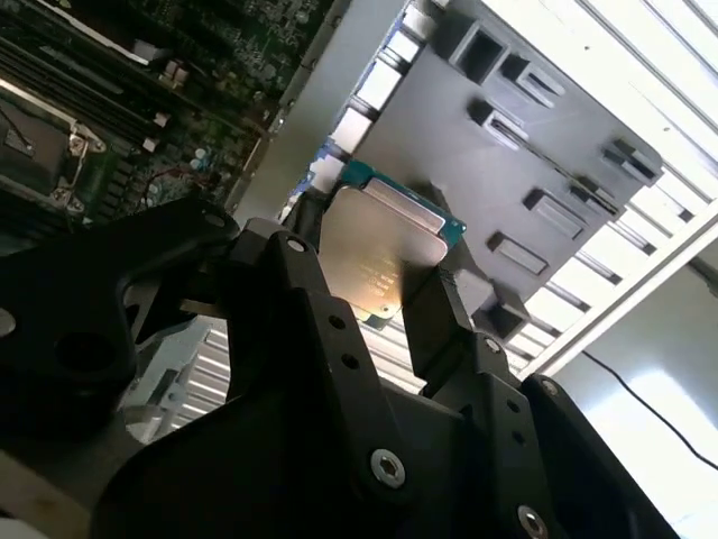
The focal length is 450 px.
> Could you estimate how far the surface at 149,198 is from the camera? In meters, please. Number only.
0.341
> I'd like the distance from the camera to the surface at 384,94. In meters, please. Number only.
0.328
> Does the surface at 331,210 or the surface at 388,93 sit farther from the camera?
surface at 388,93
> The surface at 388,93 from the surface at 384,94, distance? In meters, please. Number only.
0.003
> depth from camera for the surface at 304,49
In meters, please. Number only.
0.290
